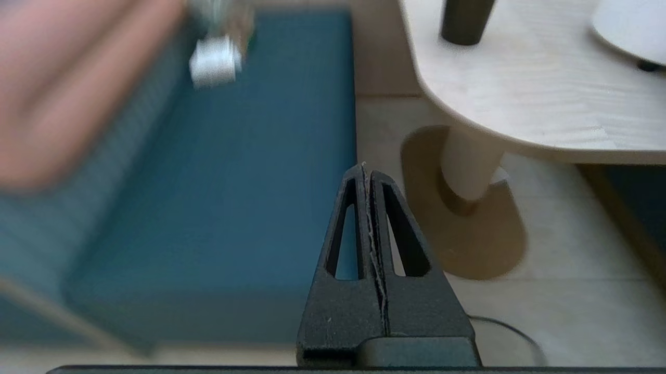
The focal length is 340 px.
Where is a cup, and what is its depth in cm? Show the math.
Pixel: (464, 21)
Endpoints: (443, 17), (486, 24)
Apparent size = √((486 − 443)² + (24 − 17)²) = 44 px
Actual size ≈ 6.1 cm
Depth = focal length × actual size ÷ apparent size = 340 × 6.1 ÷ 44 = 47.1 cm
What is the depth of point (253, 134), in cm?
84.6
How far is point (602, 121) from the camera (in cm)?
38.4
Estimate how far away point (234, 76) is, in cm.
102.7
